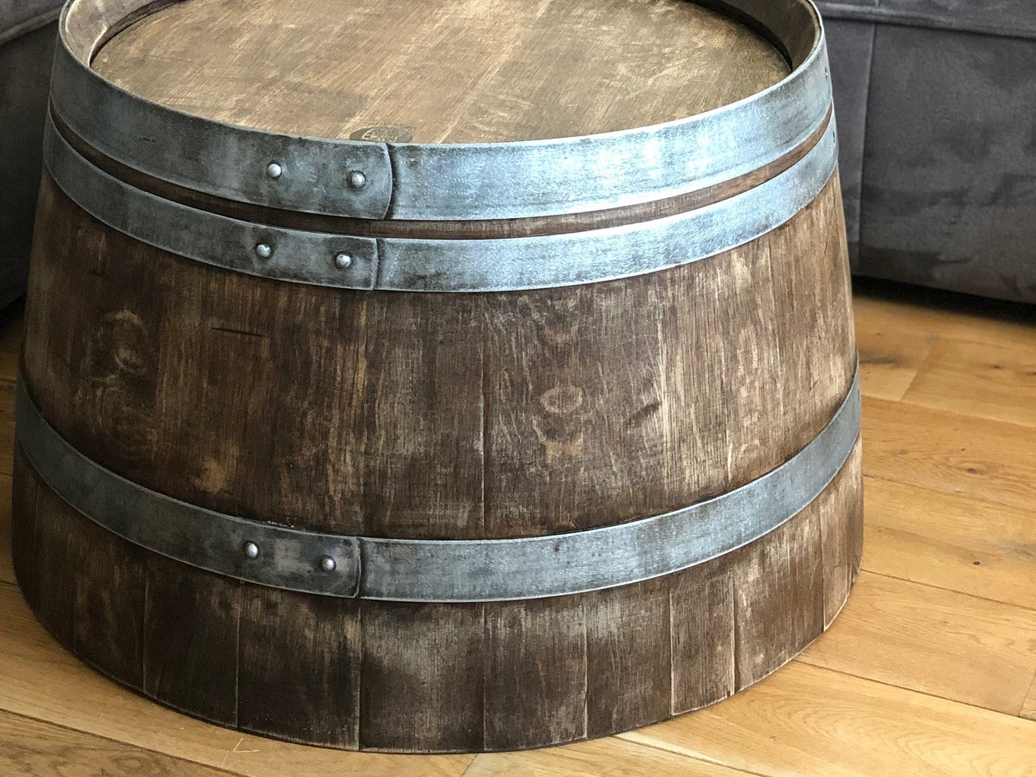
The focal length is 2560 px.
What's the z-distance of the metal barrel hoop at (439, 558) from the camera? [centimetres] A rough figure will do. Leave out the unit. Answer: 196
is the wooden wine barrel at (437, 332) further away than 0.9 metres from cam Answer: yes
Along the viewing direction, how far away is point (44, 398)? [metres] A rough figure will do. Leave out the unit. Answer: 2.12
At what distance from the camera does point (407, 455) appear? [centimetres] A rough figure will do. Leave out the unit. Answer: 194
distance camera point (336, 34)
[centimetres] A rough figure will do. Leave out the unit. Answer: 221
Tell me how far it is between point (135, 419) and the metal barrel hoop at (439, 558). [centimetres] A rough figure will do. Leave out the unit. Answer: 27
